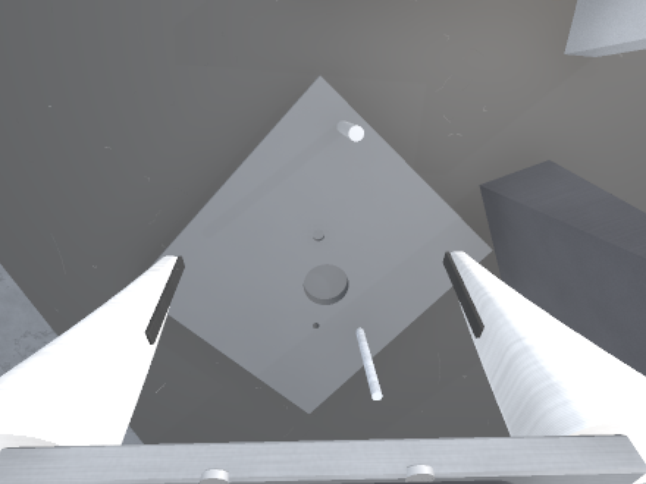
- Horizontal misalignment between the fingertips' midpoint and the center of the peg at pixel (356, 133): 1.6 inches
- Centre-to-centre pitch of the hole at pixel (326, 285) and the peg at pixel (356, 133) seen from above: 4.1 inches
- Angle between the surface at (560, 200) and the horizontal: 90°
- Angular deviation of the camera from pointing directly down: 21°
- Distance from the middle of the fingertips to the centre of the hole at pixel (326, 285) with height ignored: 2.7 inches
